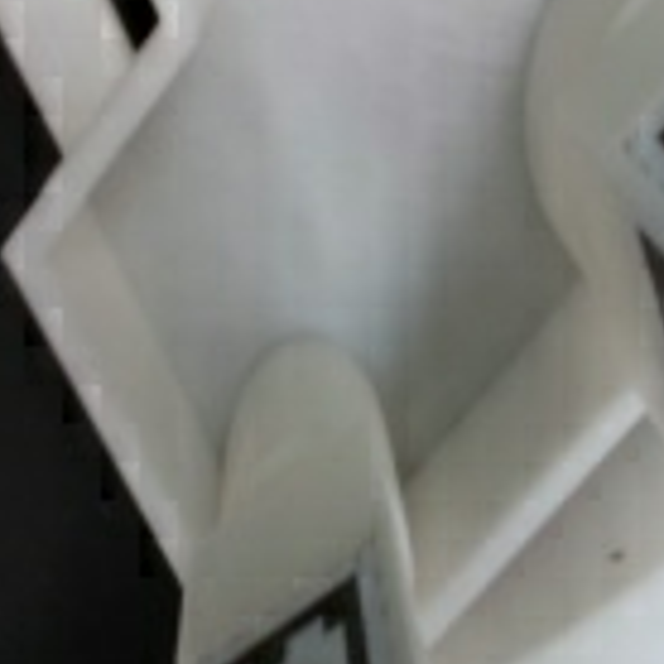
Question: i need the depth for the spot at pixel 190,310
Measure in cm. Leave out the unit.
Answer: 13.9

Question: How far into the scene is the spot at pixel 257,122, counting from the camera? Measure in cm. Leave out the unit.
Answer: 13.4

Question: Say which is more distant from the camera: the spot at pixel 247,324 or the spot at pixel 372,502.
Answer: spot at pixel 247,324

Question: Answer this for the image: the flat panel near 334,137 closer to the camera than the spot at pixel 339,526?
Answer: No.

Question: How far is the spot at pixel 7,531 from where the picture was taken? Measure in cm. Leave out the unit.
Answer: 14.7

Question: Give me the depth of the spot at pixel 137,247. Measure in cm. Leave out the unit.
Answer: 13.7

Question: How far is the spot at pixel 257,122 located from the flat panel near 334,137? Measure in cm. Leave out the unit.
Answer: 1.4

